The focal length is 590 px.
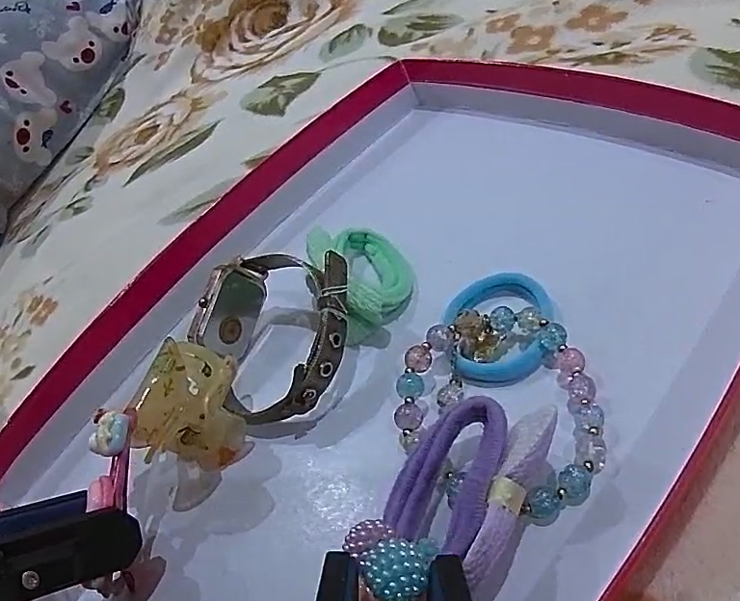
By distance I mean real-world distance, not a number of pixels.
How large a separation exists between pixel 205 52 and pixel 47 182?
0.771 ft

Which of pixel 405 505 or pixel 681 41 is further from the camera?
pixel 681 41

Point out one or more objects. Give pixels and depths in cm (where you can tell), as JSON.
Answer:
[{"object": "watch", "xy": [271, 333], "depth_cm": 22.4}, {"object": "red-rimmed tray", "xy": [725, 386]}, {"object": "pastel bead bracelet", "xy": [579, 420]}]

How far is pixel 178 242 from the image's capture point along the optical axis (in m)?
0.248

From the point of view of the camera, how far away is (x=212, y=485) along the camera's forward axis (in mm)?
183

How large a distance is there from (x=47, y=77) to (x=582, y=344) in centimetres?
66.7

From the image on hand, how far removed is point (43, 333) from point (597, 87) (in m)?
0.354

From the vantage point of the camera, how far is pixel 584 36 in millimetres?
316

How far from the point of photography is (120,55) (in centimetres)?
65.1

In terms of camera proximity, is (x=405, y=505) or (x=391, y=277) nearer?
(x=405, y=505)

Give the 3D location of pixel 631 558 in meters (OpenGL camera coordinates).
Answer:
(0.051, -0.048, -0.099)

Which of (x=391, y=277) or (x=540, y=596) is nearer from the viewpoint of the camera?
(x=540, y=596)

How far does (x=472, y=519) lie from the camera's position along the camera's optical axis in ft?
0.412

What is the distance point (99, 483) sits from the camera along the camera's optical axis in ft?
0.542

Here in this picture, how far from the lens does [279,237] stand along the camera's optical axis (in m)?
0.268

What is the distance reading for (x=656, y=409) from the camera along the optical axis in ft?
0.473

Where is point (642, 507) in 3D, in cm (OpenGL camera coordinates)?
(6.6, -4.8, -12.6)

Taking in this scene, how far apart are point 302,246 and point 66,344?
0.572 ft
